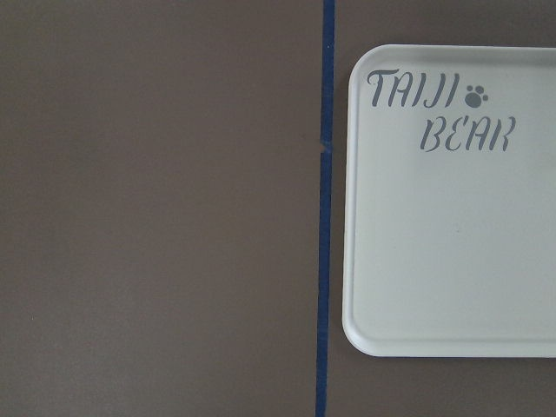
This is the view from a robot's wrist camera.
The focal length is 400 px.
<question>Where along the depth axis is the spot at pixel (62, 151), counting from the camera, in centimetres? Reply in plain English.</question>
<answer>The spot at pixel (62, 151) is at a depth of 35.3 centimetres.</answer>
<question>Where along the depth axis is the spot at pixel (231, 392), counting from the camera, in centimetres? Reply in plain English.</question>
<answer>The spot at pixel (231, 392) is at a depth of 37.4 centimetres.</answer>
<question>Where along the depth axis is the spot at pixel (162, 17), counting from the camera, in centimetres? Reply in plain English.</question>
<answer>The spot at pixel (162, 17) is at a depth of 34.1 centimetres.</answer>
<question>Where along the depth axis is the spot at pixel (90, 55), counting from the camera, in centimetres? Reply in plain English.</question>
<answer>The spot at pixel (90, 55) is at a depth of 34.4 centimetres.</answer>
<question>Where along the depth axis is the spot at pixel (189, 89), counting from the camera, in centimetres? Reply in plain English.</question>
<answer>The spot at pixel (189, 89) is at a depth of 34.7 centimetres.</answer>
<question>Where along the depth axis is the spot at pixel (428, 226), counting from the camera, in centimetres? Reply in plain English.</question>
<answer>The spot at pixel (428, 226) is at a depth of 35.6 centimetres.</answer>
